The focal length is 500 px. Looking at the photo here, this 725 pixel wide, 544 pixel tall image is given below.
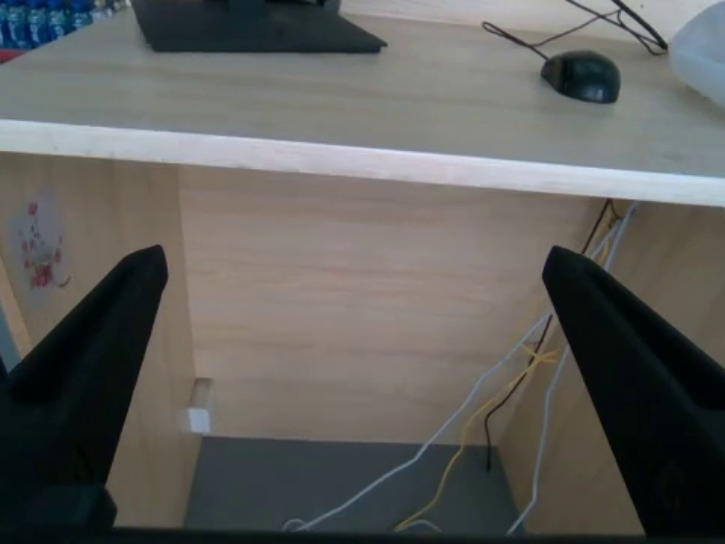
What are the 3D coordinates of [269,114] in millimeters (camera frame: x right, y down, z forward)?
(-53, -88, 270)

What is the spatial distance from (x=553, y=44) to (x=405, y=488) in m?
0.928

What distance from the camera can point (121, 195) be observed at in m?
0.485

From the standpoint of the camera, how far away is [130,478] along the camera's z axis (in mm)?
582

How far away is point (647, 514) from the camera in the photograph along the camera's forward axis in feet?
0.308

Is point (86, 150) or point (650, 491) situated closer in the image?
point (650, 491)

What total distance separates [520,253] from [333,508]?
0.672m

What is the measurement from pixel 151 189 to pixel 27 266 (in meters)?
0.306

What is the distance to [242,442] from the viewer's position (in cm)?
112.4

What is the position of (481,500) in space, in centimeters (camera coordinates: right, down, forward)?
(26.2, 51.8, 112.2)

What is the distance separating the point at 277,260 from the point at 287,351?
0.229m

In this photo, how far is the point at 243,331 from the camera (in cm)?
94.5

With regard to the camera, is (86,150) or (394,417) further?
(394,417)

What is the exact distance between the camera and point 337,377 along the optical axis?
3.446ft

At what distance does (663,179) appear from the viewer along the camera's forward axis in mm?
273

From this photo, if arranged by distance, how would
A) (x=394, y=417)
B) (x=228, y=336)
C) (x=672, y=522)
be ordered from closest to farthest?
(x=672, y=522)
(x=228, y=336)
(x=394, y=417)

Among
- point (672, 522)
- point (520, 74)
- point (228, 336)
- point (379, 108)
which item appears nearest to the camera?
point (672, 522)

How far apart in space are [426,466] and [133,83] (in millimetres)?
1073

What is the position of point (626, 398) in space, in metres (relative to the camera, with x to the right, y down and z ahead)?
(0.051, 0.025, 0.100)

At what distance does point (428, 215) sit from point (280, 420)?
60.6cm

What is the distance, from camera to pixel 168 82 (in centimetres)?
30.4

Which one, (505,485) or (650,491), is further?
(505,485)

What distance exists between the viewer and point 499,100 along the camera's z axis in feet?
1.240
